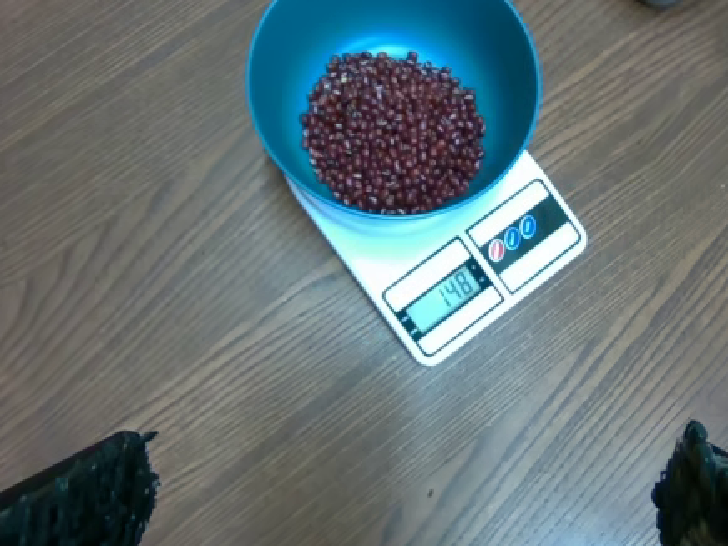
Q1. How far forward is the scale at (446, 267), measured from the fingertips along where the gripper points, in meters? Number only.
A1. 0.267

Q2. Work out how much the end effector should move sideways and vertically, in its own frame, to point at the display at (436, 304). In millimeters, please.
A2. right: 13, down: 112

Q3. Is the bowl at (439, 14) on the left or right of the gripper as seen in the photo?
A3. right

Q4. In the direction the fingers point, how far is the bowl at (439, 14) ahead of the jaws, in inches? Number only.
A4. 12.7

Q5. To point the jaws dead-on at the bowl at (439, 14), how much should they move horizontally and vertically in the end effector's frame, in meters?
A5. right: 0.014, up: 0.068

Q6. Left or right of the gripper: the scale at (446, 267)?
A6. right

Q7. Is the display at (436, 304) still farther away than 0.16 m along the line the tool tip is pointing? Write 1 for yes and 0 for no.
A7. 1

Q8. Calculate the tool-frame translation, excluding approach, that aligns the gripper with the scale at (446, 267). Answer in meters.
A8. right: 0.020, down: 0.090

